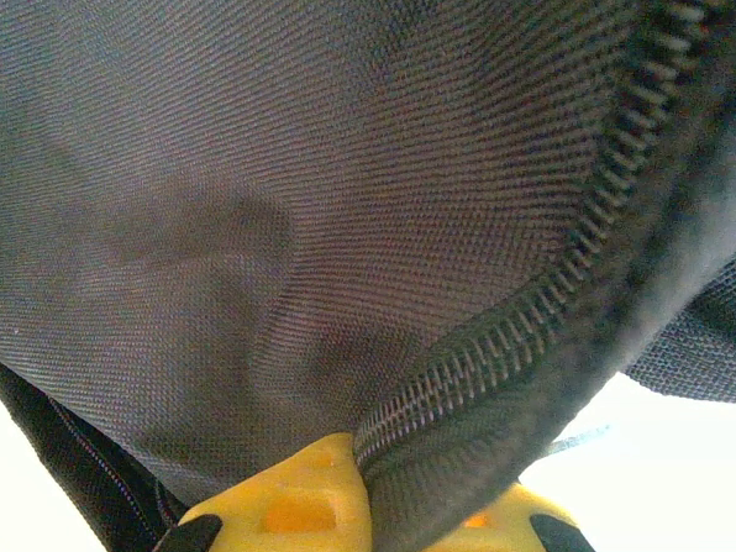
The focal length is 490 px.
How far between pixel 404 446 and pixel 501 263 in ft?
0.11

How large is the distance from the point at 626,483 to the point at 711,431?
0.103 ft

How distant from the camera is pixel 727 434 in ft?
0.40

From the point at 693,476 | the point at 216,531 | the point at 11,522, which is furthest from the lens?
the point at 11,522

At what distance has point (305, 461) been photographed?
7.8cm

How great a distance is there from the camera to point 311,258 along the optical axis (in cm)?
11.1

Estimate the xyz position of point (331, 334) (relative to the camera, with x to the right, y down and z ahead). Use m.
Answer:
(-0.008, 0.013, 0.106)

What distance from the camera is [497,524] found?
0.06m

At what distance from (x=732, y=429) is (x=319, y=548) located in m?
0.12

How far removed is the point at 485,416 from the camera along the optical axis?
0.07m

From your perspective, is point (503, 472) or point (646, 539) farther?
point (646, 539)

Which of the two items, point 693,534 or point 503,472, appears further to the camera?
point 693,534

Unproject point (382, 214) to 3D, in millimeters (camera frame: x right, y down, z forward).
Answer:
(3, -12, 98)

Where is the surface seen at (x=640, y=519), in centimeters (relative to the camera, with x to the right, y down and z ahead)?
(8.3, 7.4, 14.6)

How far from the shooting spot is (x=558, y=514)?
0.205 ft

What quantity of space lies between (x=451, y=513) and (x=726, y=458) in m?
0.10

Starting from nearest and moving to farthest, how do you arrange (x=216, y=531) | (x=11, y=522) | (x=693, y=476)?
1. (x=216, y=531)
2. (x=693, y=476)
3. (x=11, y=522)

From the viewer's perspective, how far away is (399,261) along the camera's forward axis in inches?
3.73

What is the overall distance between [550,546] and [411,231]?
0.06 meters

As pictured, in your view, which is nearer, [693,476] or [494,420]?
[494,420]

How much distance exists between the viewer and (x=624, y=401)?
13.7 centimetres

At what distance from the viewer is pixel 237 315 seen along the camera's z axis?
0.12 meters
